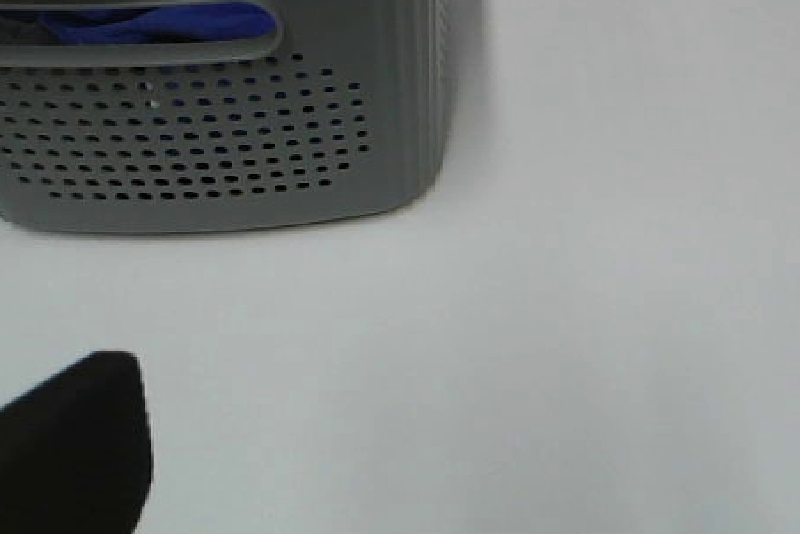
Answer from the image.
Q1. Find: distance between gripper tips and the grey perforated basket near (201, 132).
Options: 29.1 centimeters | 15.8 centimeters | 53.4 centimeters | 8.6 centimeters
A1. 29.1 centimeters

